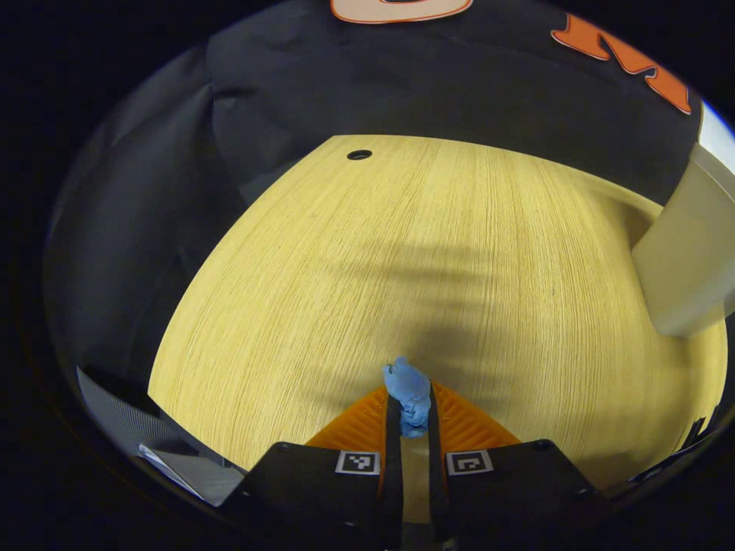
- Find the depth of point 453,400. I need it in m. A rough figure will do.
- It's about 0.10 m away.
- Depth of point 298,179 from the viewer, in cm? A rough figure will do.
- That's 37 cm.
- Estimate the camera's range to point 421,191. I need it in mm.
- Point 421,191 sits about 302 mm away.
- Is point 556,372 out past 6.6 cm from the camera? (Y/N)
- Y
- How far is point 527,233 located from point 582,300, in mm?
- About 112 mm.
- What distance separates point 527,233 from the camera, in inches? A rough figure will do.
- 9 in from the camera.
